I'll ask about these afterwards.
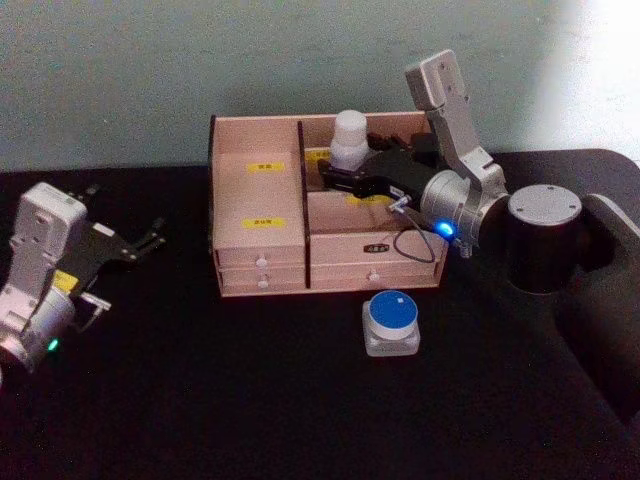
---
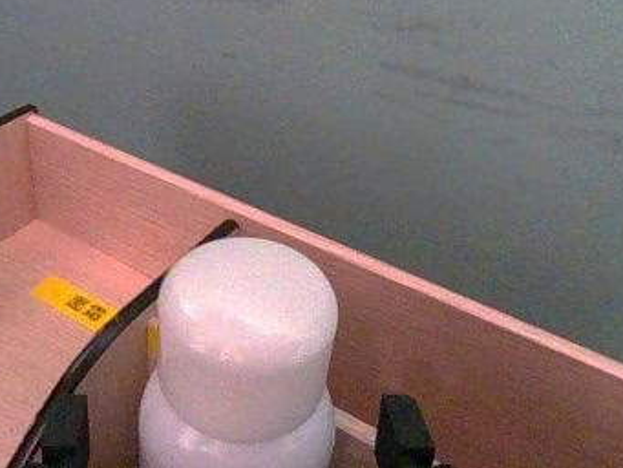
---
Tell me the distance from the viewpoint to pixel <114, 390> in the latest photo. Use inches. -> 8.6 inches
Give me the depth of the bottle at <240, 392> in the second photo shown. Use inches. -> 5.4 inches
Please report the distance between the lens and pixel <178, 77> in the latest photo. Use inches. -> 14.1 inches
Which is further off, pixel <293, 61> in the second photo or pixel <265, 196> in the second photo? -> pixel <265, 196> in the second photo
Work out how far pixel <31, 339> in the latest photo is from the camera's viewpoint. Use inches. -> 10.3 inches
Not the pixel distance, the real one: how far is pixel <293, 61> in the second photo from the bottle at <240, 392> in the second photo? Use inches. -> 8.5 inches
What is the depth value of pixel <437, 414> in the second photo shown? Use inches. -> 10.1 inches
